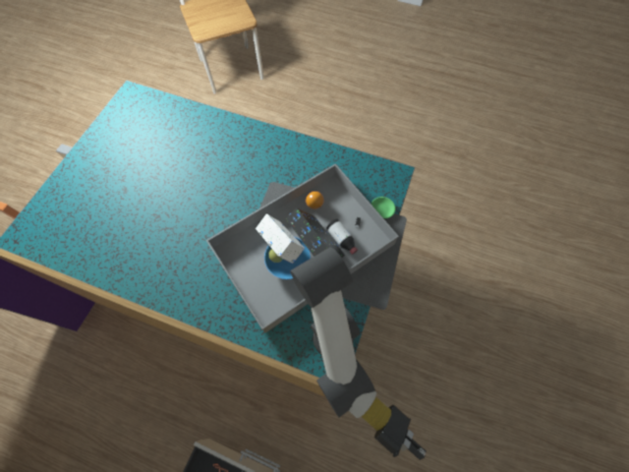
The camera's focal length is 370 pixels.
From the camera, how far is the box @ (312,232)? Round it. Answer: 1.3 meters
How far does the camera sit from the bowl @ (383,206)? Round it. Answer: 1.5 meters
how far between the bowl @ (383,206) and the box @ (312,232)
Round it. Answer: 0.4 meters
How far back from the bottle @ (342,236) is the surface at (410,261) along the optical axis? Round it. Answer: 0.8 meters
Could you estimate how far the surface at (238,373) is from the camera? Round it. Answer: 2.0 meters
